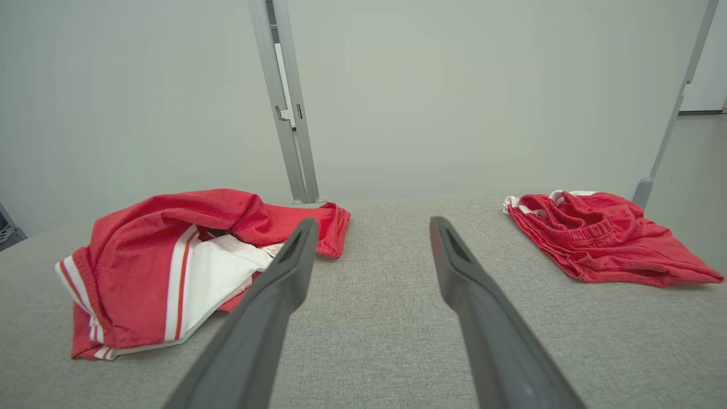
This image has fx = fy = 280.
Looking at this photo, is pixel x=663, y=240 farther from the camera than pixel x=199, y=150?
[A] Yes
[B] No
B
Looking at this photo, is pixel x=370, y=127 farther from the camera than the garment at x=171, y=267?
[A] Yes
[B] No
A
Looking at this photo, is pixel x=72, y=218 farther from the camera than pixel x=652, y=333?
[A] No
[B] Yes
B
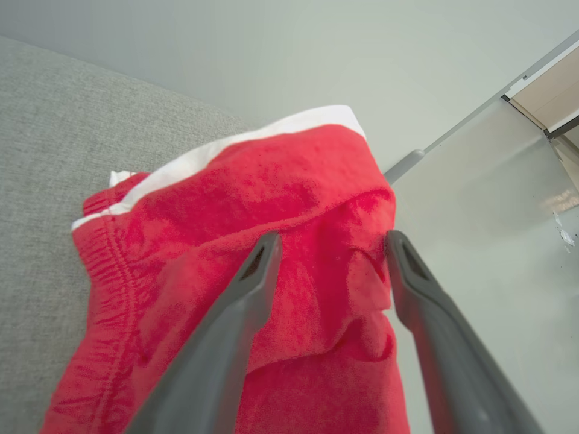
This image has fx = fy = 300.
Looking at this photo, is pixel x=16, y=200 farther from the camera than pixel x=17, y=384?
[A] No
[B] Yes
B
Looking at this photo, is pixel x=57, y=229 farther from the camera than pixel x=30, y=320?
[A] Yes
[B] No
A
Looking at this photo, is pixel x=29, y=137 farther from the camera than pixel x=37, y=343?
[A] No
[B] Yes
B
